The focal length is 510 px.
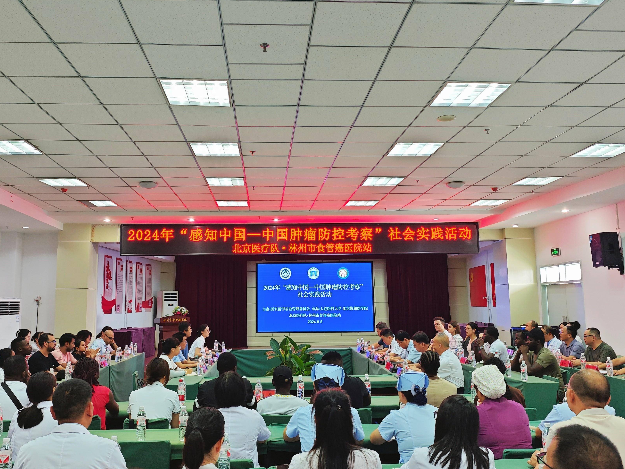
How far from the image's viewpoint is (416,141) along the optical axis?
244 inches

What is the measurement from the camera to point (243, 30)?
3628 millimetres

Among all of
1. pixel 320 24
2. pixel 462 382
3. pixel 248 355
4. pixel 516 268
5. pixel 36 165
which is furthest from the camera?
pixel 516 268

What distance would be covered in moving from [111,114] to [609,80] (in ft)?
15.3

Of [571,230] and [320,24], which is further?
[571,230]

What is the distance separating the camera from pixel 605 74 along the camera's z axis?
4.49 meters

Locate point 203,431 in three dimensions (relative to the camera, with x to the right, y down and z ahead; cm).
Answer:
(-47, 85, 218)

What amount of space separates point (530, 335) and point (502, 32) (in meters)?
4.49

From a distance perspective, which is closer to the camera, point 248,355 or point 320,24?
point 320,24

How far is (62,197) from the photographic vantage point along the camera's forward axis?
28.3ft

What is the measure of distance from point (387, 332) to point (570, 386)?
6784 mm

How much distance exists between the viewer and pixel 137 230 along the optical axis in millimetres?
8483

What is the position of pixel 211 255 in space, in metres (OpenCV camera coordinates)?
(-2.47, 0.51, 12.37)

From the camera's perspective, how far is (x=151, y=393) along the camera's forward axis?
4.03 metres

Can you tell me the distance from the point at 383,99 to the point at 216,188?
13.7 feet

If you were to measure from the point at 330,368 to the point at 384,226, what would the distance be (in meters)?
4.45

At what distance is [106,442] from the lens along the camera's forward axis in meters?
2.24

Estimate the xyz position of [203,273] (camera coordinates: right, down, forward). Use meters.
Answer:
(-3.07, 1.11, 14.27)

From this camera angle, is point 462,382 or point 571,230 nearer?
point 462,382

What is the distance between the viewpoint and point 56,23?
3444mm

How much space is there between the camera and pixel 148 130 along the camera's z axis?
556 cm

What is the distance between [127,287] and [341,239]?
7262mm

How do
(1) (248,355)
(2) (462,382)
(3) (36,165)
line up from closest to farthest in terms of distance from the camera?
(2) (462,382), (3) (36,165), (1) (248,355)
